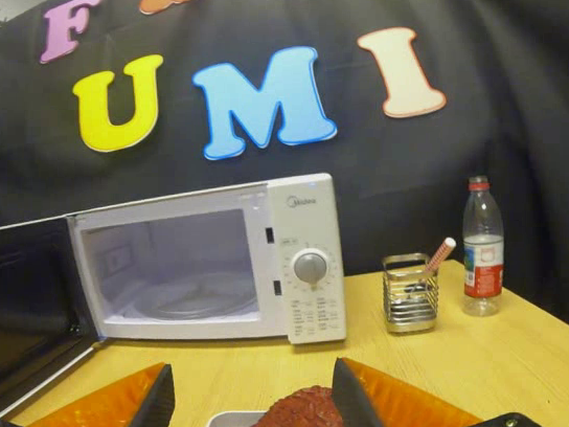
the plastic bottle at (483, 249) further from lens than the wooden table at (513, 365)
Yes
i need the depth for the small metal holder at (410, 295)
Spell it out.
Forty-one centimetres
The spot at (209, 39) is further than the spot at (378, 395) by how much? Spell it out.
Seventy-five centimetres
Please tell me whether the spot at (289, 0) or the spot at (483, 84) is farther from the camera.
The spot at (289, 0)
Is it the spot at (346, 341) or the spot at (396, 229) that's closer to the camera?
The spot at (346, 341)
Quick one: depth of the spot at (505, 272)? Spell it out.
Sixty-seven centimetres
